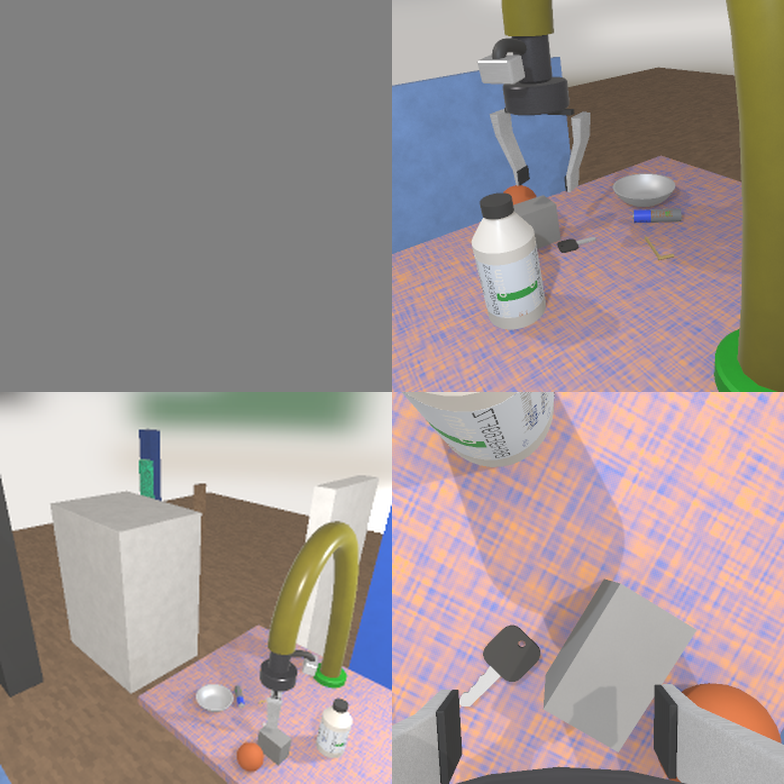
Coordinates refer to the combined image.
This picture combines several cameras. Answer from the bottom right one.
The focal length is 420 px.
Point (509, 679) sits 0.22 metres from the camera.
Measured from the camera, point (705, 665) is 0.23 metres away.
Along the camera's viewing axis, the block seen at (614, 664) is 0.17 metres out.
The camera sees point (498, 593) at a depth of 0.22 metres.
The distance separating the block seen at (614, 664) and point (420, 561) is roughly 0.12 metres.
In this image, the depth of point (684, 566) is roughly 0.23 metres.
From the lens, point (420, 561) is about 0.21 metres away.
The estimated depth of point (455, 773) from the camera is 0.22 metres.
